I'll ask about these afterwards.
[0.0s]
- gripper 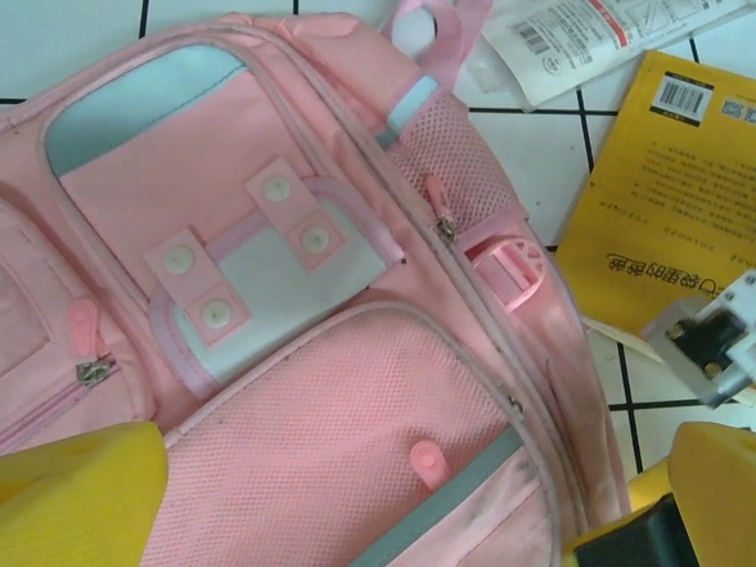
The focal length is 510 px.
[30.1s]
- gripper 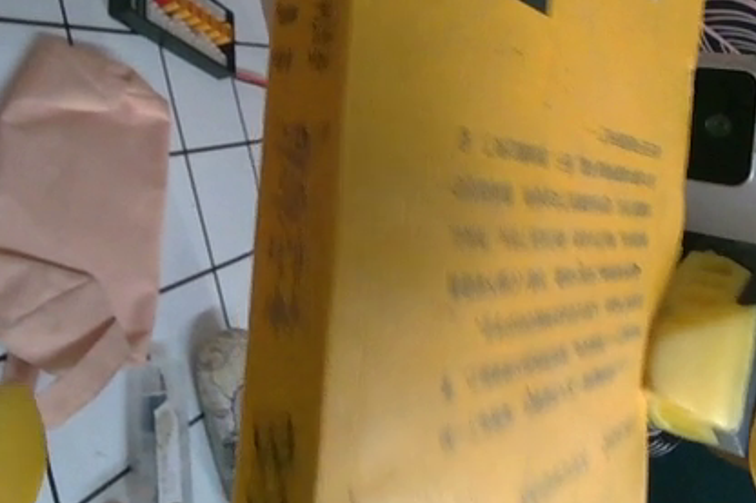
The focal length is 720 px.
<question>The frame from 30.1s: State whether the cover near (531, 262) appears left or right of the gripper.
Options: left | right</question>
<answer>right</answer>
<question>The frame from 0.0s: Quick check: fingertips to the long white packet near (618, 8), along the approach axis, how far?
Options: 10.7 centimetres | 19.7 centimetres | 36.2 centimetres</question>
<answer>36.2 centimetres</answer>
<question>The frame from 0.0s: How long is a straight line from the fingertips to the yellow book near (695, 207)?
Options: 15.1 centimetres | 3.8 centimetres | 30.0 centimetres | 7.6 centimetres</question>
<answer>30.0 centimetres</answer>
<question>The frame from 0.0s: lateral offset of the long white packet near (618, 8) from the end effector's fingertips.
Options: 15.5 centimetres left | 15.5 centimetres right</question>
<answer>15.5 centimetres right</answer>
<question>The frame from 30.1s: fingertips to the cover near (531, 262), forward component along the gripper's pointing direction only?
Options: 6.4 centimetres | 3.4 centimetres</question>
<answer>3.4 centimetres</answer>
